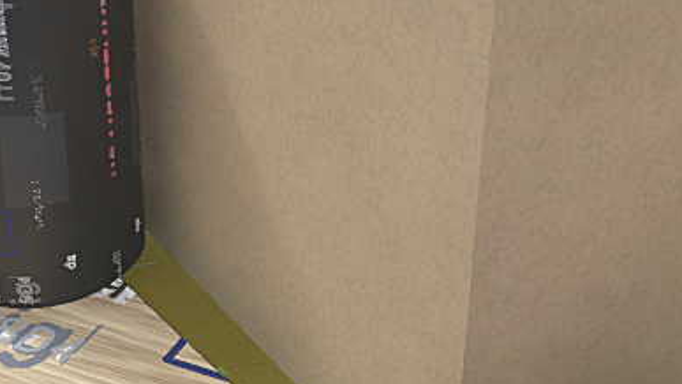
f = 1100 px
the jar at pixel [22, 73] depth: 311 mm
the surface at [92, 177] z distance from camera: 338 mm
direct distance the jar at pixel [22, 73]–the surface at [249, 59]: 68 mm
camera range to the surface at [148, 226]: 399 mm
the surface at [215, 307] → the surface at [221, 62] length: 87 mm
the surface at [92, 177] to the surface at [163, 238] straight line: 58 mm
the surface at [221, 62] distance from viewpoint: 318 mm
the surface at [270, 85]-to-surface at [215, 307] depth gap: 64 mm
